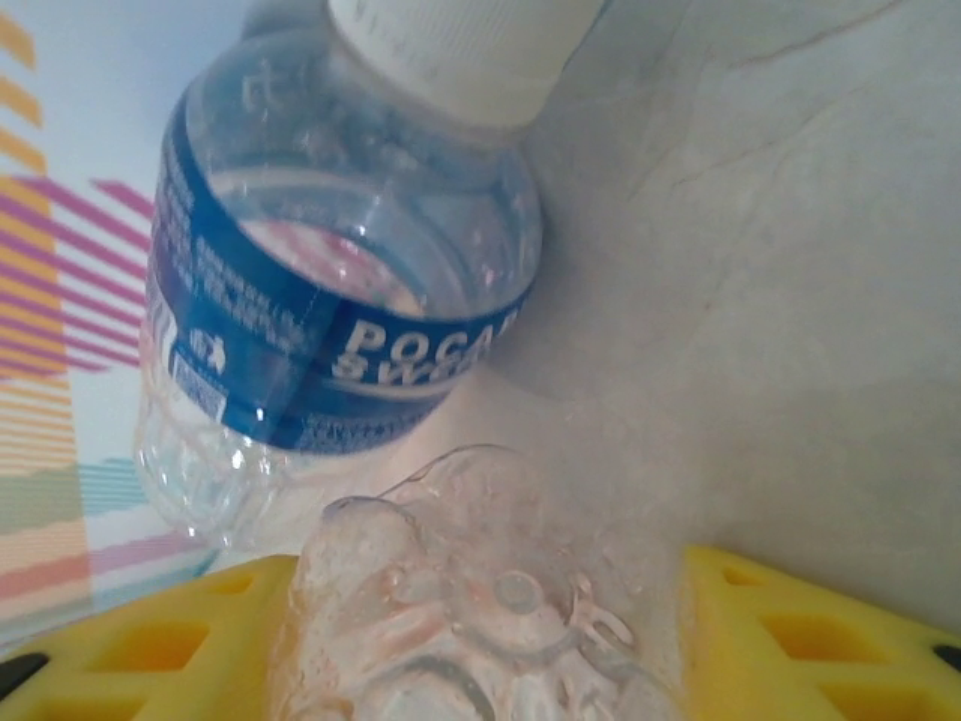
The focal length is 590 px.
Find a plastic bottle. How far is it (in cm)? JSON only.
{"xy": [346, 254], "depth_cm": 7.8}
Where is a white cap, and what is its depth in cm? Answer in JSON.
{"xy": [485, 60], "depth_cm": 6.6}
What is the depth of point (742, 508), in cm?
8.8
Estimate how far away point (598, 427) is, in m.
0.110
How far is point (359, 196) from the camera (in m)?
0.077
